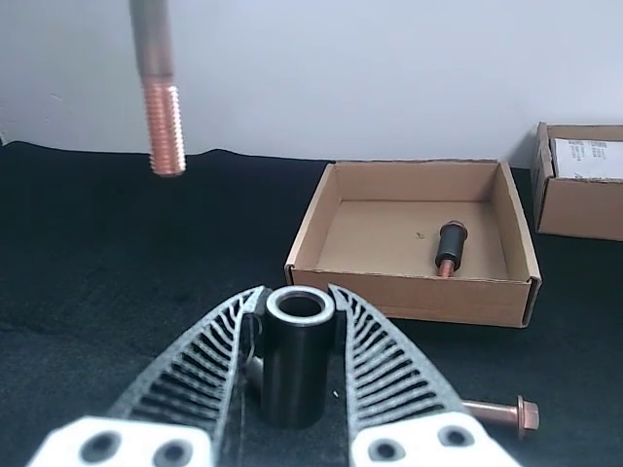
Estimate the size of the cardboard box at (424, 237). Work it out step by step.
Actual size ≈ 15.3 cm
Edges: (300, 228), (532, 246)
Apparent size = √((532 − 300)² + (246 − 228)²) = 233 px
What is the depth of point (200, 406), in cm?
8.7
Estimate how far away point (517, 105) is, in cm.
41.0
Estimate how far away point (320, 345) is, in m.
0.120
